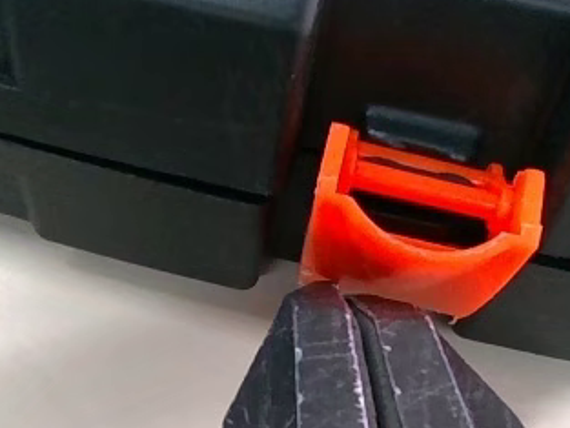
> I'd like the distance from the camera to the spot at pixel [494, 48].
The spot at pixel [494, 48] is at a depth of 8.4 centimeters.
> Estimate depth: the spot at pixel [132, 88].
The distance from the camera to the spot at pixel [132, 88] comes out to 8.8 centimeters.
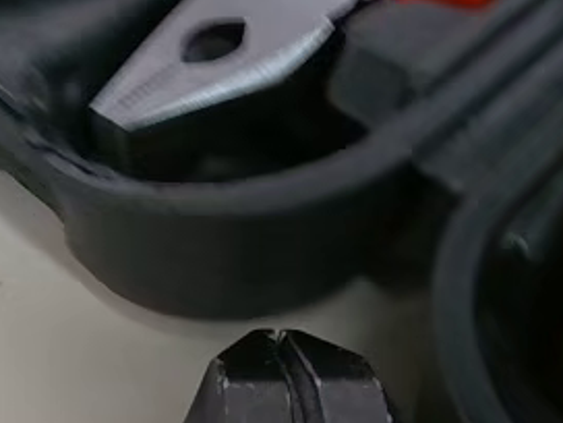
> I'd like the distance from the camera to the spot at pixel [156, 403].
The spot at pixel [156, 403] is at a depth of 10.2 centimeters.
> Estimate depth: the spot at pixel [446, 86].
The distance from the camera to the spot at pixel [446, 86] comes out to 10.0 centimeters.
